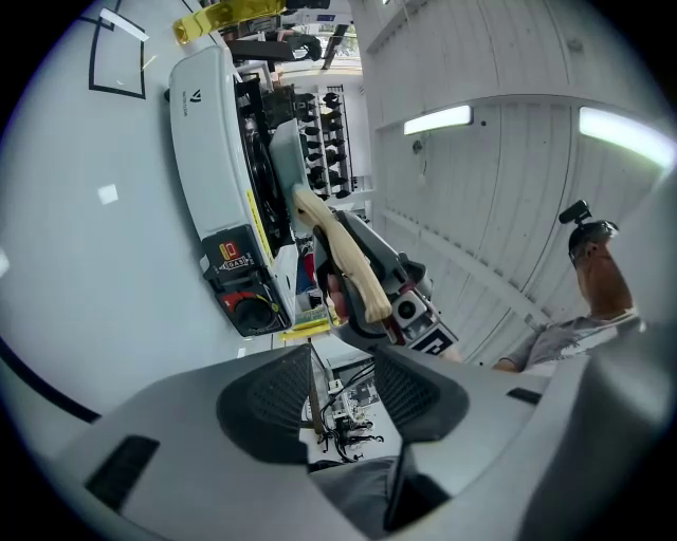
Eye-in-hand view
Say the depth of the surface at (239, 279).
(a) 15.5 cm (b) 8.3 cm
(a) 15.5 cm
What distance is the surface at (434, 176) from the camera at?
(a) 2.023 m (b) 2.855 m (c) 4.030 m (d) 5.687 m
(a) 2.023 m
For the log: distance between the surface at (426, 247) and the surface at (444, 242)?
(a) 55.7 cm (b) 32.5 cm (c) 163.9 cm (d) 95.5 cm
(a) 55.7 cm
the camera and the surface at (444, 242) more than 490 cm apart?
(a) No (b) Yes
(a) No
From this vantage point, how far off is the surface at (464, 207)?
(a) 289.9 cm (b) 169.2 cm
(b) 169.2 cm
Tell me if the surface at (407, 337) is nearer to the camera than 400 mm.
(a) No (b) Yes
(b) Yes
